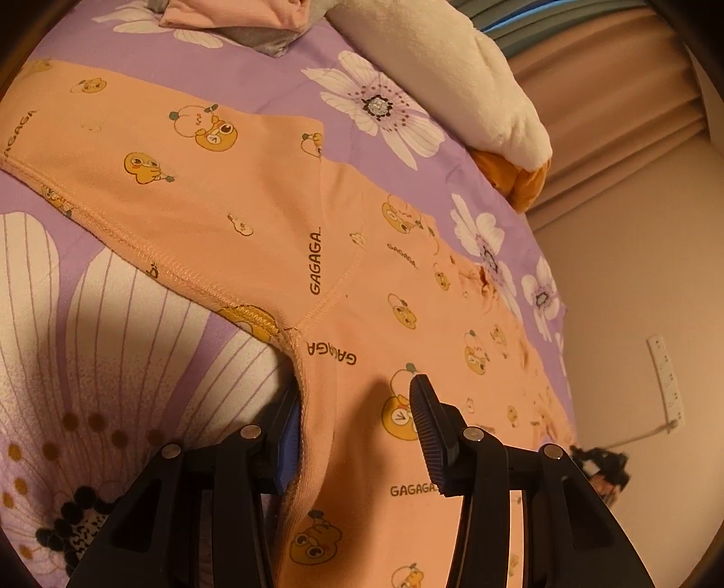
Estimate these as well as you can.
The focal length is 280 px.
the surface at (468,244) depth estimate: 36.1cm
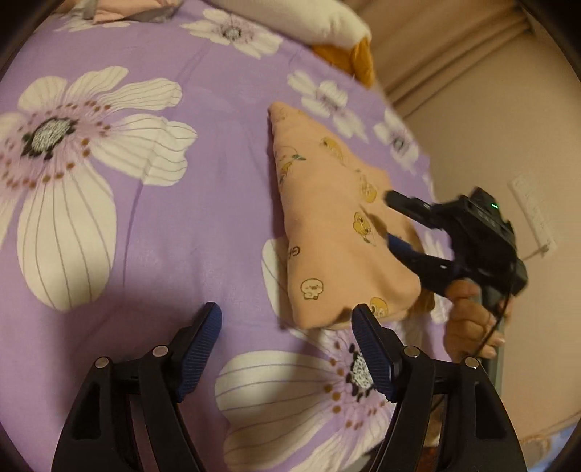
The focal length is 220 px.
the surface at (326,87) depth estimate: 47.3cm
